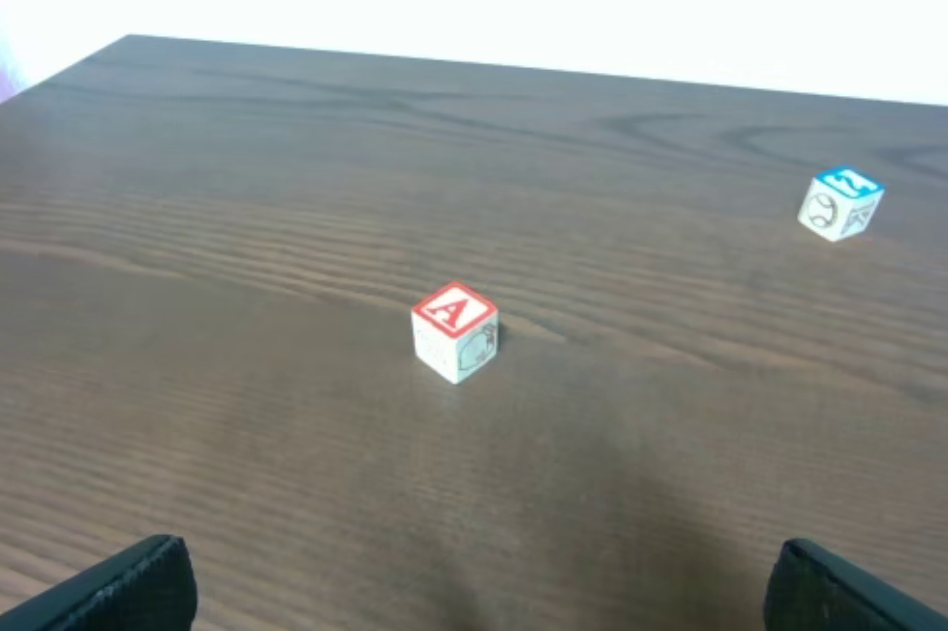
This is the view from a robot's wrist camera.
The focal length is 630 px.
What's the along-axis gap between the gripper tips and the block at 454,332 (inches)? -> 7.3 in
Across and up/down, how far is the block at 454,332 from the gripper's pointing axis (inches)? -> left: 0.4 in, down: 1.8 in
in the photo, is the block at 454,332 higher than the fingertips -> yes
